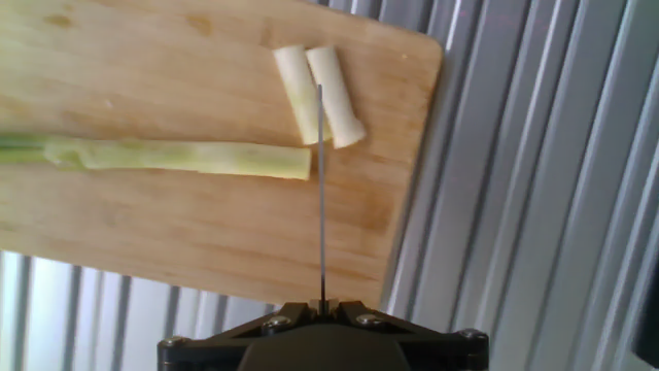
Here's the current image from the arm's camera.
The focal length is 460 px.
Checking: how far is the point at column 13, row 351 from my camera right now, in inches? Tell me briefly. 15.0 inches from the camera.
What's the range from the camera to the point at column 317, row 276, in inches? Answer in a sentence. The depth is 15.0 inches.
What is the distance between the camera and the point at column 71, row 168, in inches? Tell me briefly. Roughly 13.6 inches from the viewpoint.
